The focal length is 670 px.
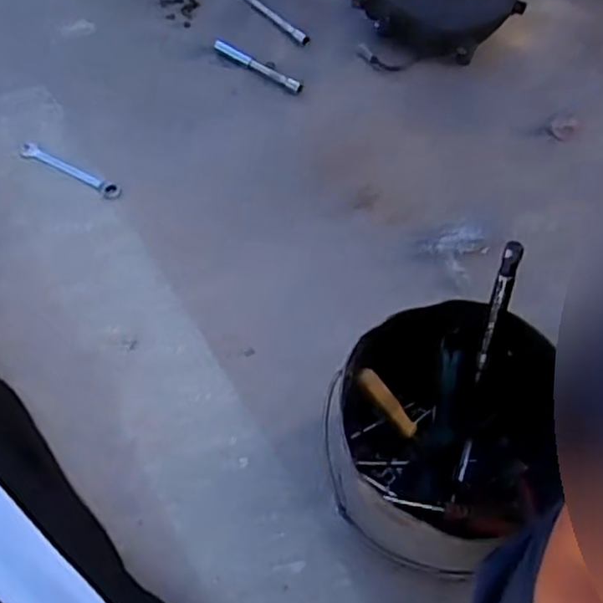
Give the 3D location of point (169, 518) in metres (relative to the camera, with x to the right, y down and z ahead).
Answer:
(-0.145, 0.238, 0.789)

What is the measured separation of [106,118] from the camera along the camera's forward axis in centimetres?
106.0

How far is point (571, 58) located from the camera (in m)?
1.078

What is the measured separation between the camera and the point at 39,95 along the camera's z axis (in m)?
1.093

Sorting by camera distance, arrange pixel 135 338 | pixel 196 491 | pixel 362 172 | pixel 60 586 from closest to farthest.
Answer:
1. pixel 60 586
2. pixel 196 491
3. pixel 135 338
4. pixel 362 172

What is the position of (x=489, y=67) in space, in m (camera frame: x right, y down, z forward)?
(0.315, -0.392, 1.068)

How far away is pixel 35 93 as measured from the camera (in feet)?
3.615

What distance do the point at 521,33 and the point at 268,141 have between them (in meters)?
0.484

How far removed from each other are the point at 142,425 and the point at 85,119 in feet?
1.677

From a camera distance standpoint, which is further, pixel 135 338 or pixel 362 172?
pixel 362 172

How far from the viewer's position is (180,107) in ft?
3.492

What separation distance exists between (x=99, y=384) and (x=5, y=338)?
137 millimetres

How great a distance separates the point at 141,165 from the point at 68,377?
0.343 metres

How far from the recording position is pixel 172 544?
30.51 inches

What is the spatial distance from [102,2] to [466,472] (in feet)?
3.403

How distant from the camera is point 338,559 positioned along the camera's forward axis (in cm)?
76.0

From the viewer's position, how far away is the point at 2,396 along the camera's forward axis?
83.3cm

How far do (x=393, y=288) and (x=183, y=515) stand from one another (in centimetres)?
37.5

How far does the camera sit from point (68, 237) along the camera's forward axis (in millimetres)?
961

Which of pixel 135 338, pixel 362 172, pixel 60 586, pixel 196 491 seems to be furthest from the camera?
pixel 362 172

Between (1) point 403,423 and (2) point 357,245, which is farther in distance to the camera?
(2) point 357,245

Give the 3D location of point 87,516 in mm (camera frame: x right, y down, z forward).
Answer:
(-231, 229, 774)

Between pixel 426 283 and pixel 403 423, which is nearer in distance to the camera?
pixel 403 423
